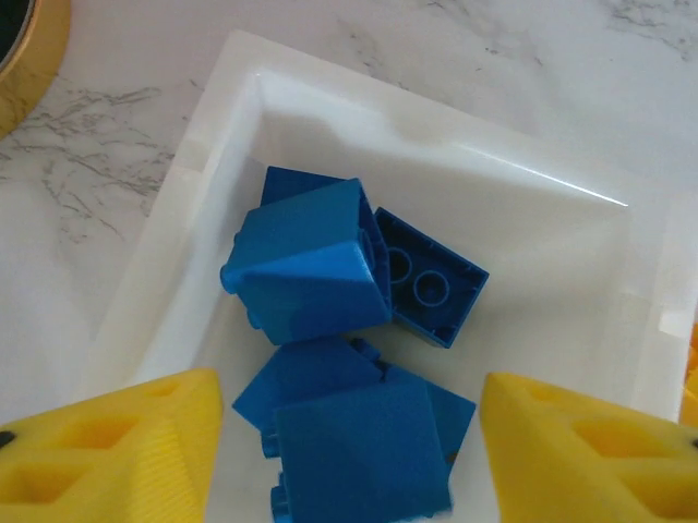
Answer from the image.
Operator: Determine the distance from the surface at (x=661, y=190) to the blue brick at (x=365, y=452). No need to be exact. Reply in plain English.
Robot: The vector from the surface at (x=661, y=190) to the blue brick at (x=365, y=452) has a length of 100 mm.
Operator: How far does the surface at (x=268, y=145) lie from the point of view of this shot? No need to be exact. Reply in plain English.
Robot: From the viewpoint of this photo, the surface at (x=268, y=145) is 126 mm away.
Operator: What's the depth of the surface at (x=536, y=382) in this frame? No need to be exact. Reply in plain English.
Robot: The distance between the lens and the surface at (x=536, y=382) is 84 mm.
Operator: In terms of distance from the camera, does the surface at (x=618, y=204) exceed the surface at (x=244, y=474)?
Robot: no
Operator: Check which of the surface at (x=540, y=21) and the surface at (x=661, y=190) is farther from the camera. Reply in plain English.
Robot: In terms of distance to the camera, between the surface at (x=540, y=21) and the surface at (x=661, y=190) the larger belongs to the surface at (x=540, y=21).
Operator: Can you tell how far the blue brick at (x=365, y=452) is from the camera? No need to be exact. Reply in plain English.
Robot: The blue brick at (x=365, y=452) lies at roughly 104 mm from the camera.
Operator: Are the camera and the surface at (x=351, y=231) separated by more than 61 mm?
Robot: yes
